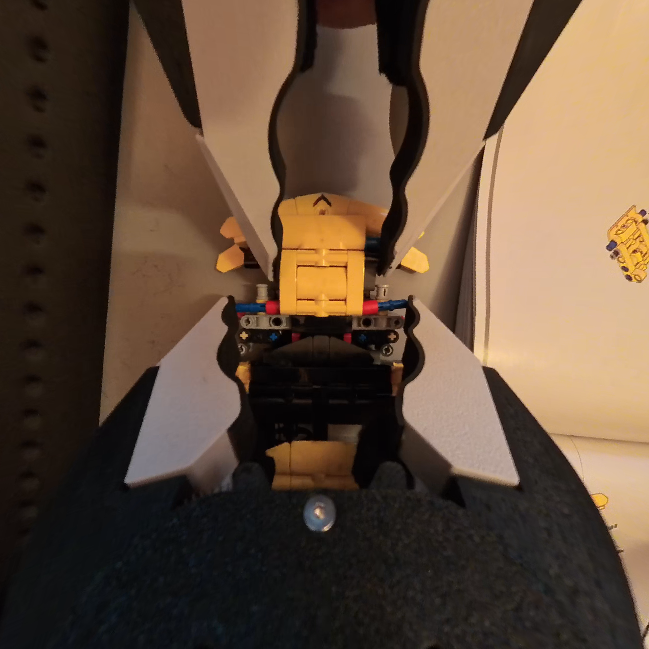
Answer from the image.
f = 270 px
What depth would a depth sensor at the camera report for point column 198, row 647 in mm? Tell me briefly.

36 millimeters from the camera.

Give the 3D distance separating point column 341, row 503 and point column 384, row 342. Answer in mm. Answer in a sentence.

I'd say 104 millimeters.

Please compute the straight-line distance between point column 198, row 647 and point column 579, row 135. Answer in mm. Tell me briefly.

Estimated: 242 millimeters.

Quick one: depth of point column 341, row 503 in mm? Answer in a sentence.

The camera is 51 millimeters from point column 341, row 503.

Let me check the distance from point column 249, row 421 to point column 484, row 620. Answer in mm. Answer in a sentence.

I get 60 millimeters.

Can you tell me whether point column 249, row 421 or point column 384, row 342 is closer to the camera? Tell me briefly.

Point column 249, row 421, by the look of it.

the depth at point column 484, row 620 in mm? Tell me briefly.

Maybe 38 millimeters.

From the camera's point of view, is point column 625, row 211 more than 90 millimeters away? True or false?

True.

